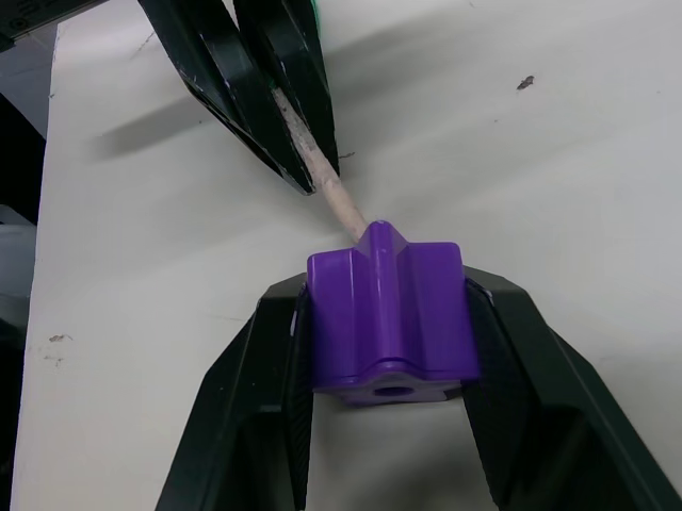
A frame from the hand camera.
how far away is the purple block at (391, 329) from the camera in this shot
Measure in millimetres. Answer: 69 mm.
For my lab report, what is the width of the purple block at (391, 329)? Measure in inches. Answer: 1.2 in.
